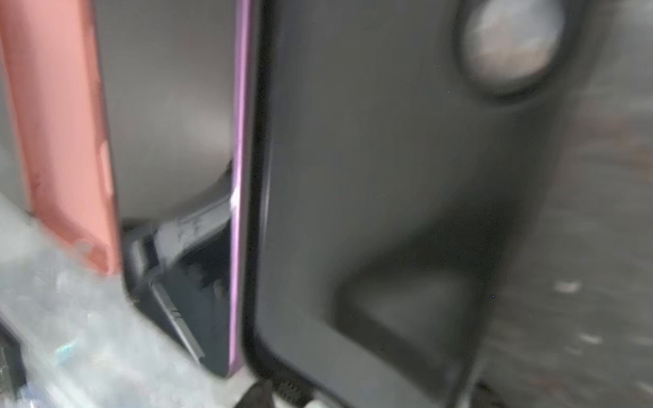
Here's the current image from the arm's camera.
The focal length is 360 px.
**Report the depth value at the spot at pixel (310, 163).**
Depth: 103 millimetres.

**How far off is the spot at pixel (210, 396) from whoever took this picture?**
I'd estimate 175 millimetres.

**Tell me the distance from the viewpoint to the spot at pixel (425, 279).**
It's 91 millimetres away.

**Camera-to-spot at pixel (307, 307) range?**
It's 120 millimetres away.

